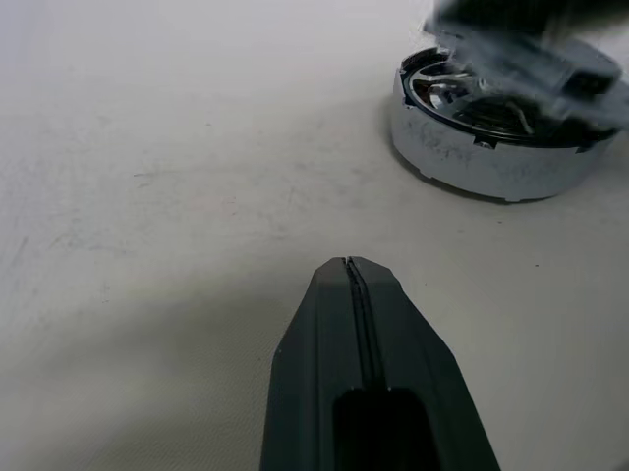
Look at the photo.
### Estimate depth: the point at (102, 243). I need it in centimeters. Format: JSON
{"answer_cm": 14.1}

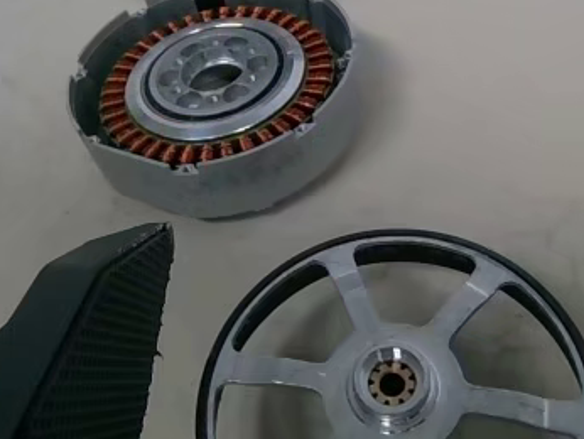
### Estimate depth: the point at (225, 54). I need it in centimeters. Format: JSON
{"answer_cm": 21.2}

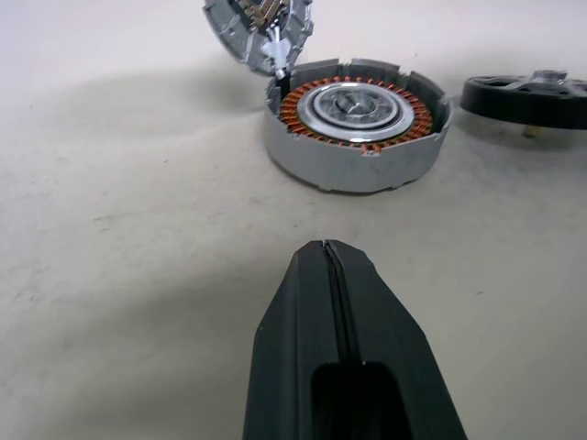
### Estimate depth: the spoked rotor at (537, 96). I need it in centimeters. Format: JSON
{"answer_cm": 16.6}

